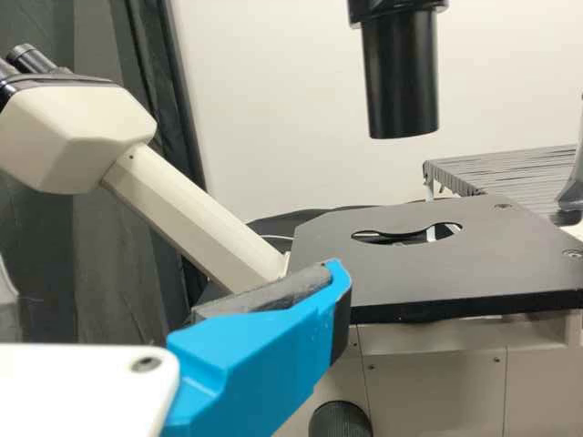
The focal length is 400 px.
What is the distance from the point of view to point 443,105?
1002mm

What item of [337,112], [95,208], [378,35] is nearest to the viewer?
[378,35]

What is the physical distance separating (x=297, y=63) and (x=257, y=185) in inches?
13.38

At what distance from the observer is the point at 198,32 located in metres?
1.032

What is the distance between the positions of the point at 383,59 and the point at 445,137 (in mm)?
850

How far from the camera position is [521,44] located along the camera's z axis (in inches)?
36.59

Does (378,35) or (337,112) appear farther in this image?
(337,112)

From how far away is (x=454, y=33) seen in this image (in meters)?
0.946

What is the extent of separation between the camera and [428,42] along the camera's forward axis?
245mm

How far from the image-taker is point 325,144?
106.6 cm

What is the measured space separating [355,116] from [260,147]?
0.882 feet

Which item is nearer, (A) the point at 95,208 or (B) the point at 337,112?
(A) the point at 95,208

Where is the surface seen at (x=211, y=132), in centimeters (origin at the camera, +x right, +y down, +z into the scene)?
(-22.1, -24.0, 110.5)

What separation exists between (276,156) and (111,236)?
0.462 meters

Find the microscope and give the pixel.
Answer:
[182,214]

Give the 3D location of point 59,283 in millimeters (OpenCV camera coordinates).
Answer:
(-467, 131, 811)

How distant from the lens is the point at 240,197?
114.6 centimetres

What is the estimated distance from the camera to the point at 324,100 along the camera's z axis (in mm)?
1034
